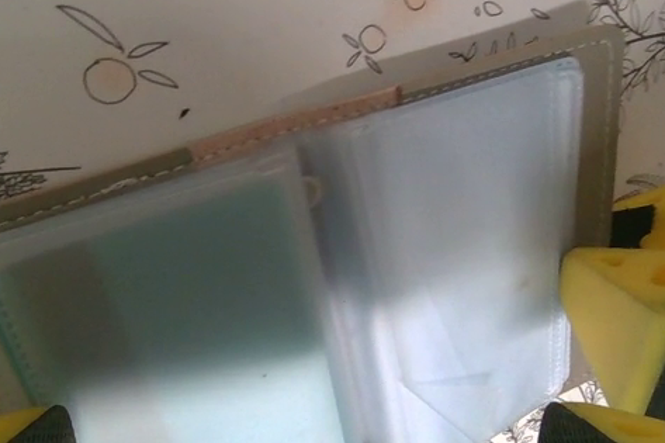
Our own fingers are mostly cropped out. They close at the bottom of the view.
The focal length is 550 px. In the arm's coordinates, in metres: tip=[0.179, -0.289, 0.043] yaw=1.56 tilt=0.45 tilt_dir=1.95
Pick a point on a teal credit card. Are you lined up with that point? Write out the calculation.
Teal credit card: pixel (221, 370)
Going straight down, the gripper lands at: (266, 377)
Error right in the picture: about -0.009 m
Error up in the picture: about 0.003 m
Picture right, in the arm's axes = (cos(yaw), sin(yaw)) = (cos(1.56), sin(1.56)) = (0.011, 1.000)
Picture up, in the arm's axes = (-sin(yaw), cos(yaw)) = (-1.000, 0.011)
Move = error right * picture right + error up * picture up = -0.009 * (0.011, 1.000) + 0.003 * (-1.000, 0.011) = (-0.003, -0.009) m
New position = tip + move = (0.179, -0.289) + (-0.003, -0.009) = (0.176, -0.298) m
Length of the move = sqrt((-0.003)^2 + (-0.009)^2) = 0.009 m
Lined up (within 0.02 m)? 0.009 < 0.02, so yes
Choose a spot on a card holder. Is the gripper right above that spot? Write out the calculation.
Card holder: pixel (530, 61)
Going straight down, the gripper lands at: (266, 377)
Error right in the picture: about 0.068 m
Error up in the picture: about 0.061 m
Picture right, in the arm's axes = (cos(yaw), sin(yaw)) = (cos(1.56), sin(1.56)) = (0.011, 1.000)
Picture up, in the arm's axes = (-sin(yaw), cos(yaw)) = (-1.000, 0.011)
Move = error right * picture right + error up * picture up = 0.068 * (0.011, 1.000) + 0.061 * (-1.000, 0.011) = (-0.060, 0.069) m
New position = tip + move = (0.179, -0.289) + (-0.060, 0.069) = (0.119, -0.220) m
Length of the move = sqrt((-0.060)^2 + 0.069^2) = 0.091 m
Lined up (within 0.02 m)? 0.091 >= 0.02, so no
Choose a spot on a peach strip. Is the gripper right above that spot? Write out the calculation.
Peach strip: pixel (291, 128)
Going straight down, the gripper lands at: (266, 377)
Error right in the picture: about 0.010 m
Error up in the picture: about 0.048 m
Picture right, in the arm's axes = (cos(yaw), sin(yaw)) = (cos(1.56), sin(1.56)) = (0.011, 1.000)
Picture up, in the arm's axes = (-sin(yaw), cos(yaw)) = (-1.000, 0.011)
Move = error right * picture right + error up * picture up = 0.010 * (0.011, 1.000) + 0.048 * (-1.000, 0.011) = (-0.048, 0.011) m
New position = tip + move = (0.179, -0.289) + (-0.048, 0.011) = (0.131, -0.278) m
Length of the move = sqrt((-0.048)^2 + 0.011^2) = 0.049 m
Lined up (within 0.02 m)? 0.049 >= 0.02, so no
